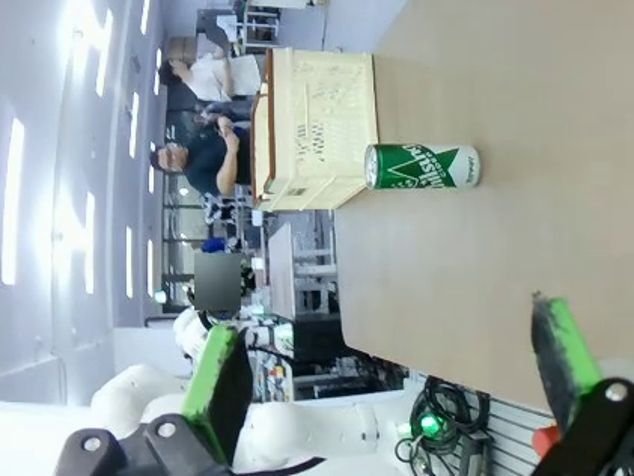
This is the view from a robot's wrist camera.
| object width the can (centimeters) | 4.9 |
